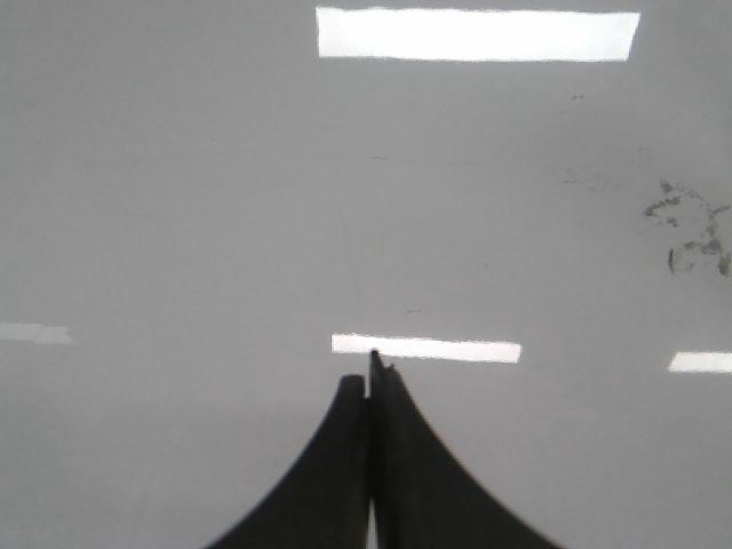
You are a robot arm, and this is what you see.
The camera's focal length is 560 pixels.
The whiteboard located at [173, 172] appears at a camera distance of 36.4 cm.
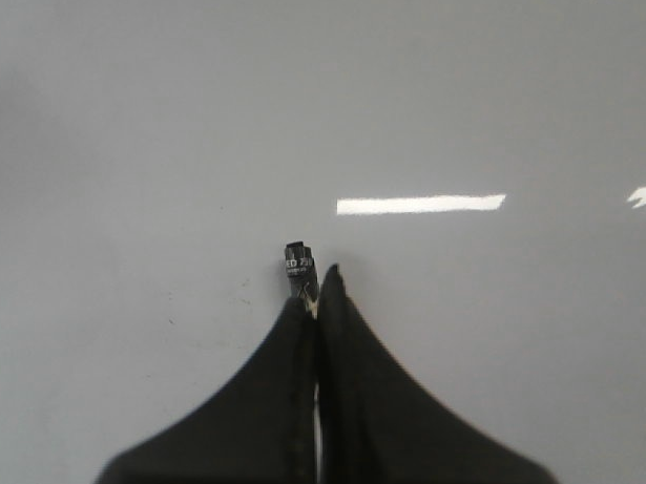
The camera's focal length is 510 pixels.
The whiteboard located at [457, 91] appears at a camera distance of 39.2 cm.
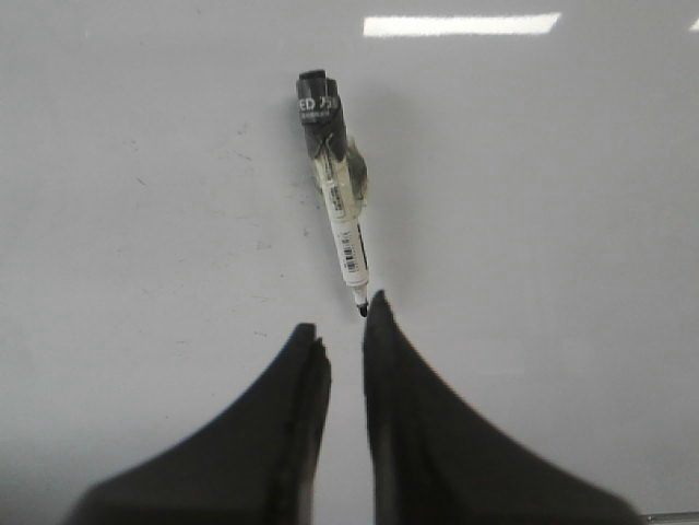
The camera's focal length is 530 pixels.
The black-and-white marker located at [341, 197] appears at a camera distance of 27.0 cm.
